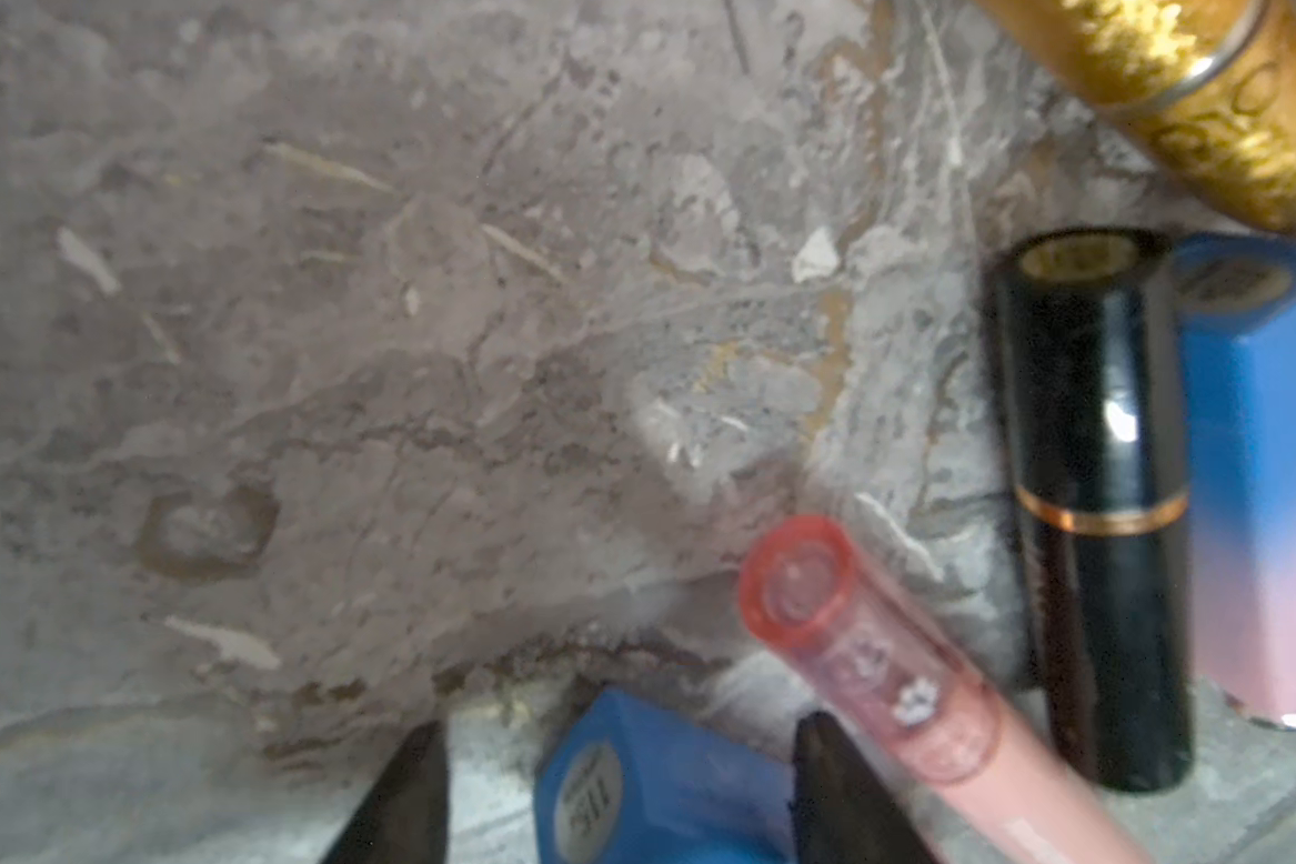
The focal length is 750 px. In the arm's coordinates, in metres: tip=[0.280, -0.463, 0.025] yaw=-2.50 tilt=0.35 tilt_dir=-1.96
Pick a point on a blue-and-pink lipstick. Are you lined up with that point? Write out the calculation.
Blue-and-pink lipstick: at (659, 842)
Where the gripper would land: (621, 747)
Gap right in the picture ~ 0.000 m
Gap up in the picture ~ 0.000 m
Picture right, in the arm's axes = (cos(yaw), sin(yaw)) = (cos(-2.50), sin(-2.50)) = (-0.801, -0.598)
Picture up, in the arm's axes = (-sin(yaw), cos(yaw)) = (0.598, -0.801)
Move = gap right * picture right + gap up * picture up = 0.000 * (-0.801, -0.598) + 0.000 * (0.598, -0.801) = (0.000, 0.000) m
New position = tip + move = (0.280, -0.463) + (0.000, 0.000) = (0.280, -0.463) m
Length of the move = sqrt(0.000**2 + 0.000**2) = 0.000 m
Lined up (within 0.02 m)? 0.000 < 0.02, so yes
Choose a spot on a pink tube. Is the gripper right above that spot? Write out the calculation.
Pink tube: at (936, 727)
Where the gripper would land: (621, 747)
Gap right in the picture ~ 0.040 m
Gap up in the picture ~ 0.001 m
Picture right, in the arm's axes = (cos(yaw), sin(yaw)) = (cos(-2.50), sin(-2.50)) = (-0.801, -0.598)
Picture up, in the arm's axes = (-sin(yaw), cos(yaw)) = (0.598, -0.801)
Move = gap right * picture right + gap up * picture up = 0.040 * (-0.801, -0.598) + 0.001 * (0.598, -0.801) = (-0.031, -0.025) m
New position = tip + move = (0.280, -0.463) + (-0.031, -0.025) = (0.249, -0.488) m
Length of the move = sqrt((-0.031)**2 + (-0.025)**2) = 0.040 m
Lined up (within 0.02 m)? 0.040 >= 0.02, so no
